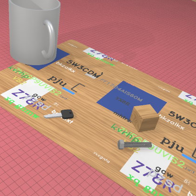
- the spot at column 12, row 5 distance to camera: 46.6 centimeters
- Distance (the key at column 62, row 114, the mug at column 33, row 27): 16.8 centimeters
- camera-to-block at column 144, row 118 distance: 40.5 centimeters
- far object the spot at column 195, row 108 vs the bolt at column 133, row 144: The spot at column 195, row 108
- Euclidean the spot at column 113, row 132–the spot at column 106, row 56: 23.7 centimeters
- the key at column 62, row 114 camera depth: 42.0 centimeters
